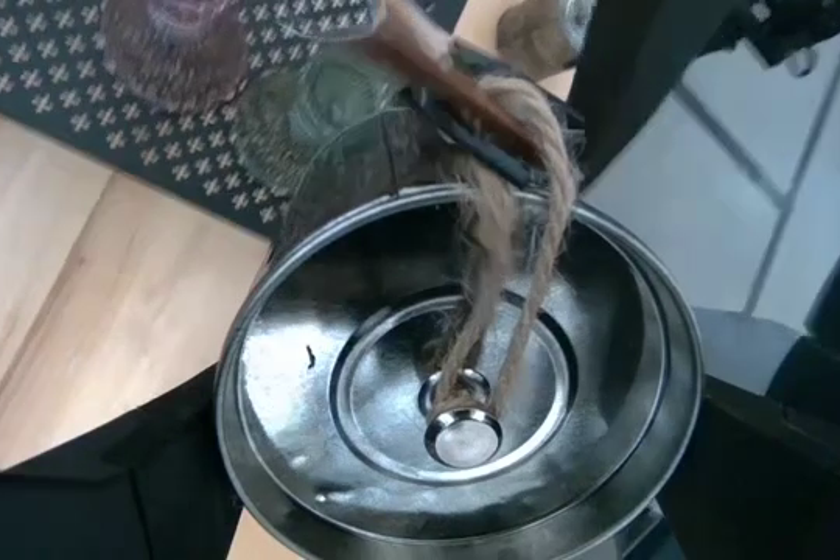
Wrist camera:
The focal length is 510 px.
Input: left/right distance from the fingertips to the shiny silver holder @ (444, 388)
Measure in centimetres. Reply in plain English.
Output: Centering the tool tip on the shiny silver holder @ (444, 388) calls for a sideways translation of 0.3 centimeters left.
